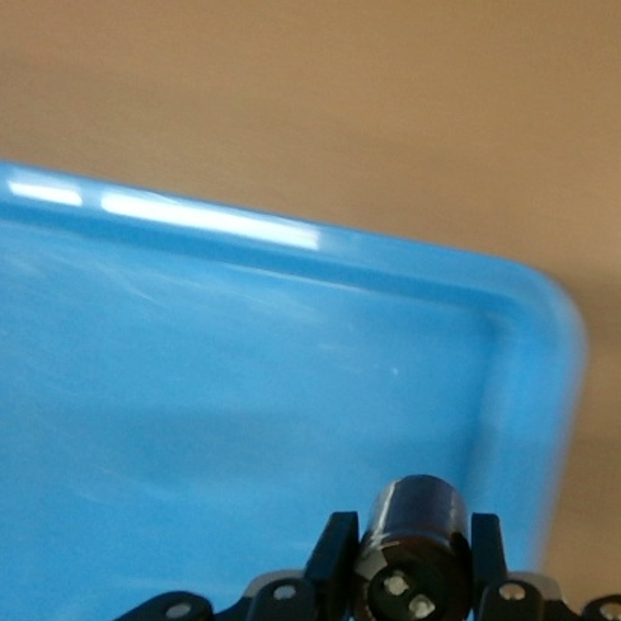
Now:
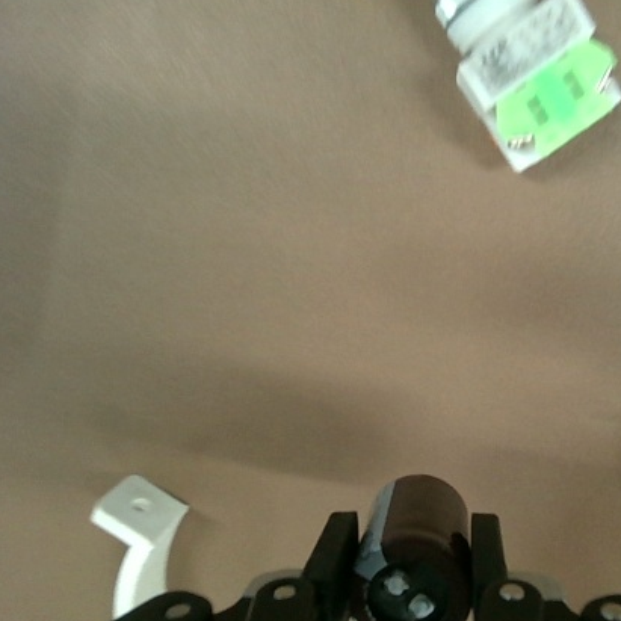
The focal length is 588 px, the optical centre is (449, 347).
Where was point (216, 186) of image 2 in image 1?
out of view
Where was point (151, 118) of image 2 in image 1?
out of view
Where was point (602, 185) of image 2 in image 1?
out of view
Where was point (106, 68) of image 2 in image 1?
out of view
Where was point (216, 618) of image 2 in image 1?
on the gripper
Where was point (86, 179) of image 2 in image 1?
hidden
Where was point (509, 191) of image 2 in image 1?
out of view
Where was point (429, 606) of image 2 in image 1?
moved
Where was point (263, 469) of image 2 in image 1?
out of view
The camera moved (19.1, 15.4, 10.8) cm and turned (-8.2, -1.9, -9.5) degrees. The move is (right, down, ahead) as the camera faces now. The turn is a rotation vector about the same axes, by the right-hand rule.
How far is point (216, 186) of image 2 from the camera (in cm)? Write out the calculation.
In image 1: out of view, so can't triangulate
Estimated depth ≈ 19.6 cm
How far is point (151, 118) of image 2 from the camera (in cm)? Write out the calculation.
In image 1: out of view, so can't triangulate
Estimated depth ≈ 19.0 cm
